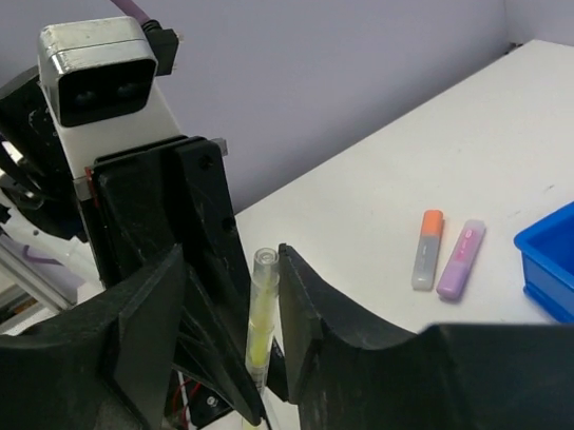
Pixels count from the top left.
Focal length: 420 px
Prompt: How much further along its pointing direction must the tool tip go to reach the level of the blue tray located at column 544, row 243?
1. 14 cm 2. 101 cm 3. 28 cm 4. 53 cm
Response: 1

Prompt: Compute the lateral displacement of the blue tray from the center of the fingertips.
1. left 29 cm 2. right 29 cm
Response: 2

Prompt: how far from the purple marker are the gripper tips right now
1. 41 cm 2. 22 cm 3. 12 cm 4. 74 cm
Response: 1

